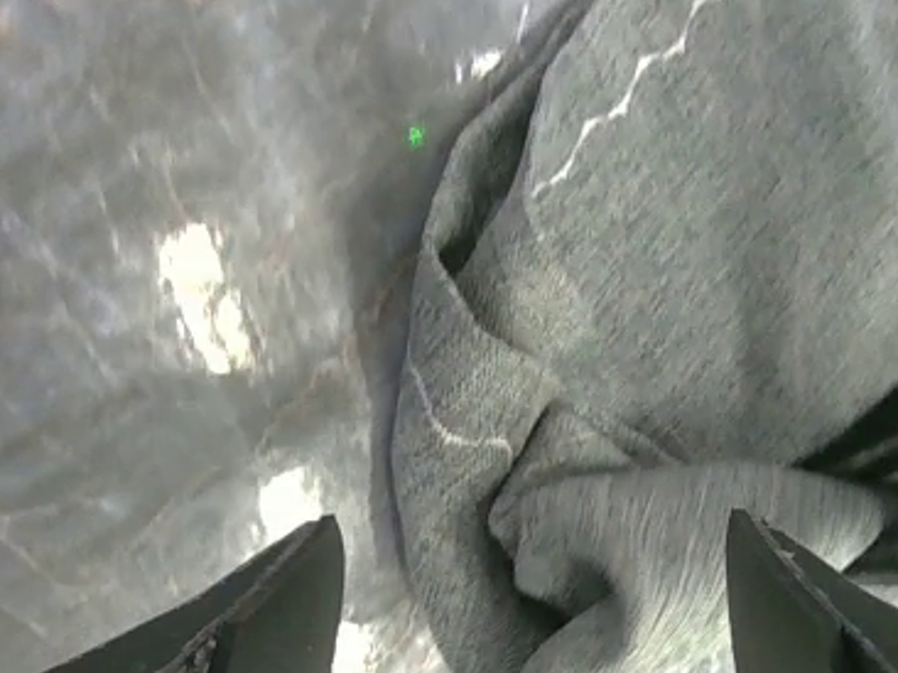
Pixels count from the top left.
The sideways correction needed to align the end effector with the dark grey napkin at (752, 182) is 0.055 m to the right.
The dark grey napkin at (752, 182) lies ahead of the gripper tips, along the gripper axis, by 0.122 m.
